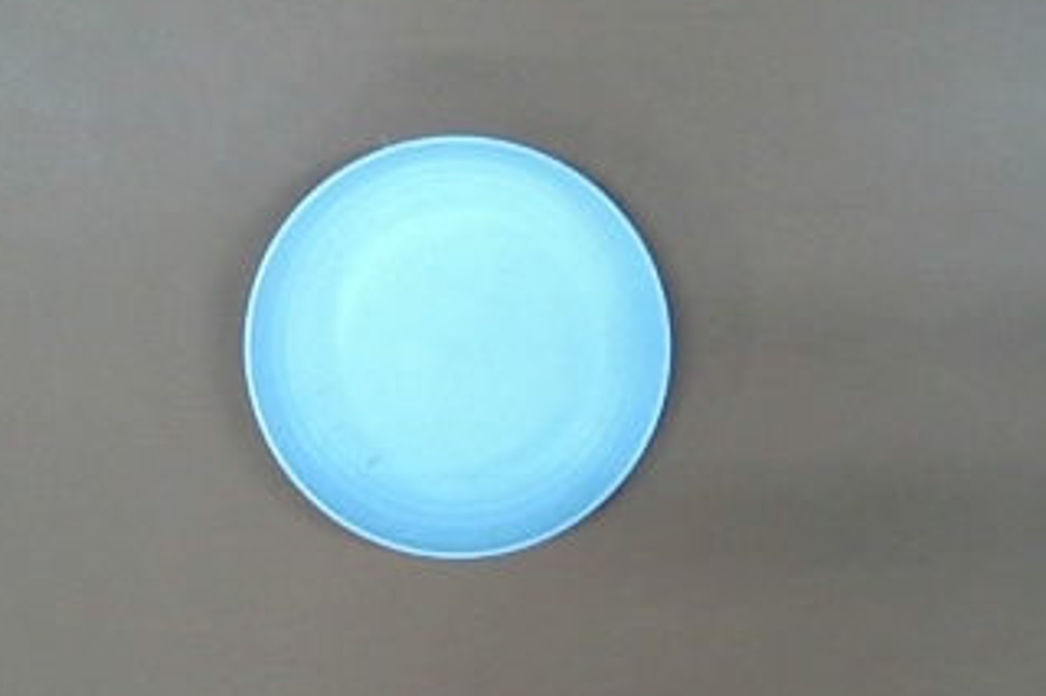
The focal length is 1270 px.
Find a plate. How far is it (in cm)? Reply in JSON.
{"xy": [455, 344], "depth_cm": 61.6}
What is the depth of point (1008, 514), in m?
0.640
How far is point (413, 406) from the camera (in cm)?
62.1
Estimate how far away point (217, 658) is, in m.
0.643
